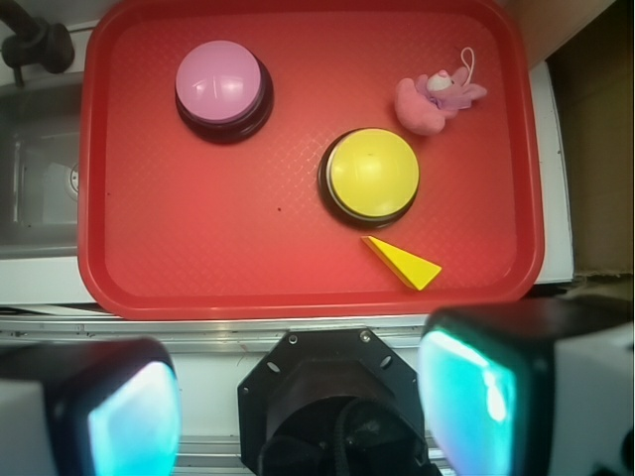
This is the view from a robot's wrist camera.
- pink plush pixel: (425, 104)
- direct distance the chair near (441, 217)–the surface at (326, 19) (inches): not in this picture
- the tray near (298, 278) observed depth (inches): 11.2
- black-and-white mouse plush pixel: not in frame
